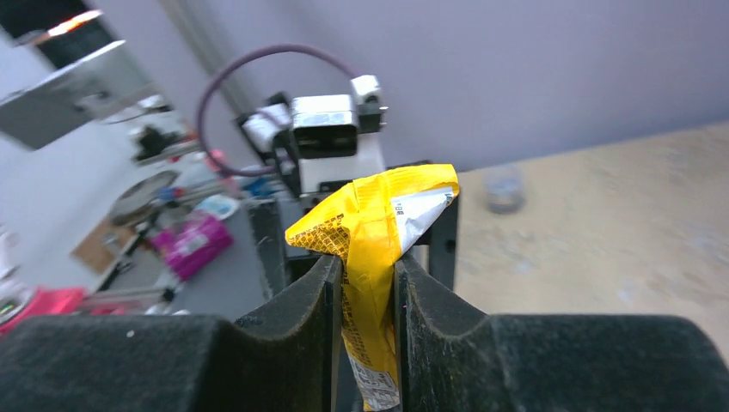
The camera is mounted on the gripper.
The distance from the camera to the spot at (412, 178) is 5.1 inches.
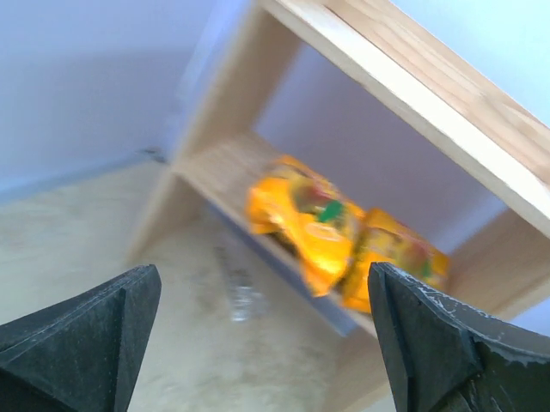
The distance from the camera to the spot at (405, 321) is 4.2 inches.
